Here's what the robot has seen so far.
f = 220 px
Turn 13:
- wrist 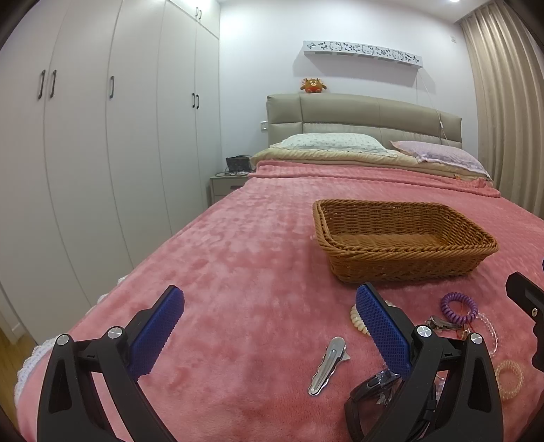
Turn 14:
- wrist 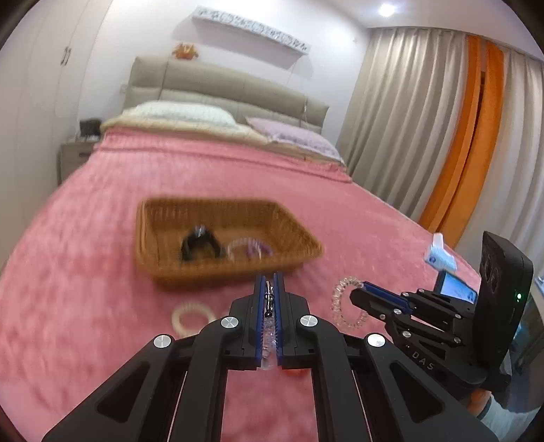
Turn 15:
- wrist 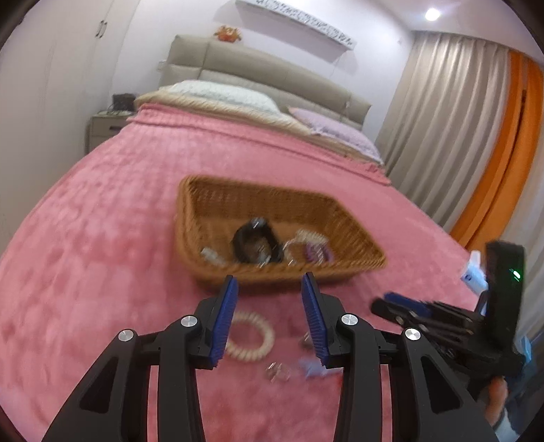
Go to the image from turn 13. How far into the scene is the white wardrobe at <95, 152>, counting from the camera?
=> Roughly 69.7 centimeters.
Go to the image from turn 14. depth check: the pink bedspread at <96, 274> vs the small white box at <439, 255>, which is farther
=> The small white box.
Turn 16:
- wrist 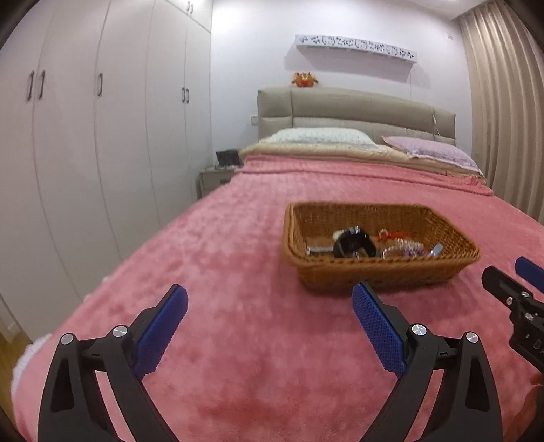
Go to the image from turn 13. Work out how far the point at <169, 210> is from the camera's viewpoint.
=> Roughly 131.9 centimeters.
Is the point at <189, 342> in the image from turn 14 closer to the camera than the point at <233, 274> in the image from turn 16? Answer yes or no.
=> Yes.
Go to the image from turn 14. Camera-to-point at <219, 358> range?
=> Roughly 5.9 centimeters.
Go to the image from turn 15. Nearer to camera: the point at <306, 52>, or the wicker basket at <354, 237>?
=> The wicker basket at <354, 237>.
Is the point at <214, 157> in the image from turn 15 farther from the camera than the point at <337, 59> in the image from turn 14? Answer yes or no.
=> No.
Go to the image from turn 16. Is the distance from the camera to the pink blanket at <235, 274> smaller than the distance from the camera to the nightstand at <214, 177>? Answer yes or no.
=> Yes.
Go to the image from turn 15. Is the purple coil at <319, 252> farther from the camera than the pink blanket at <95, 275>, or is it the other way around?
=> The purple coil.
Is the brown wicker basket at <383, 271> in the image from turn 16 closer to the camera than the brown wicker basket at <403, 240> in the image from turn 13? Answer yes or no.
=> Yes.
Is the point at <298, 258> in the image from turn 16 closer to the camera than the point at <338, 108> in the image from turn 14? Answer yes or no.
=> Yes.
